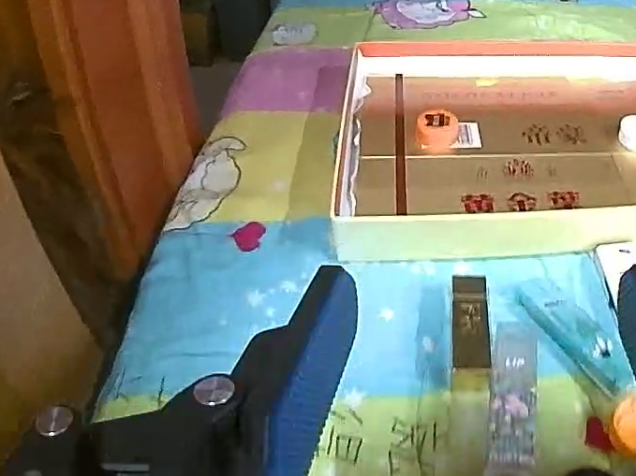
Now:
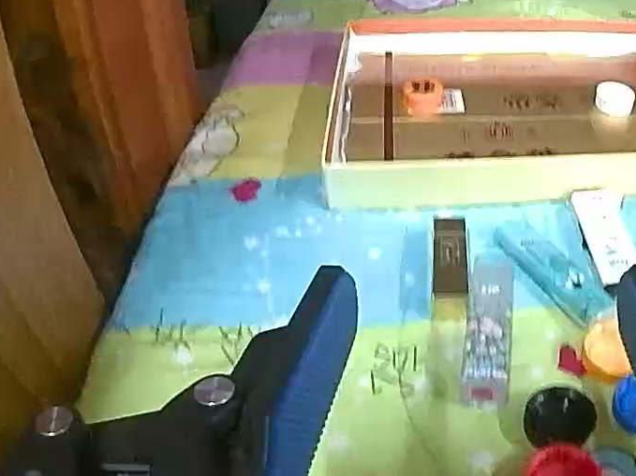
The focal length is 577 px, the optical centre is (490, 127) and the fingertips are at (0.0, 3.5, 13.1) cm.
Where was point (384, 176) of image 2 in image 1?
[397, 225]
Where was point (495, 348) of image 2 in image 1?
[520, 429]
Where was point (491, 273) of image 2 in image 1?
[515, 344]
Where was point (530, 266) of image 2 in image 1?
[554, 329]
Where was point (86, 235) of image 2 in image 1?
[78, 288]
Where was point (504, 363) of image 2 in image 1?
[530, 446]
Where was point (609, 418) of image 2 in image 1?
out of view
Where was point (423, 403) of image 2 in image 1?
out of view
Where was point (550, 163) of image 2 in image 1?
[573, 212]
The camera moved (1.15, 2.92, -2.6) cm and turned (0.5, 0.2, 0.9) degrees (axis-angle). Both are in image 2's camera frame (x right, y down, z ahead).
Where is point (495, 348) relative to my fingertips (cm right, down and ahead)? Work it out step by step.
Same point in image 1: (520, 429)
Lens distortion: too large to triangulate
Depth ≈ 23.5 cm
Right of the camera ≈ 0.2 cm
Down from the camera ≈ 9.5 cm
Offset = (right, down, depth) − fingertips = (0.2, 9.5, 23.5) − (0.0, 3.5, 13.1) = (0.2, 6.0, 10.4) cm
Between the fingers? no
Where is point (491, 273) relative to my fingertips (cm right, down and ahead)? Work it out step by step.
Same point in image 1: (515, 344)
Lens distortion: too large to triangulate
Depth ≈ 27.6 cm
Right of the camera ≈ 0.0 cm
Down from the camera ≈ 7.2 cm
Offset = (right, down, depth) − fingertips = (0.0, 7.2, 27.6) − (0.0, 3.5, 13.1) = (0.0, 3.7, 14.5) cm
Between the fingers? no
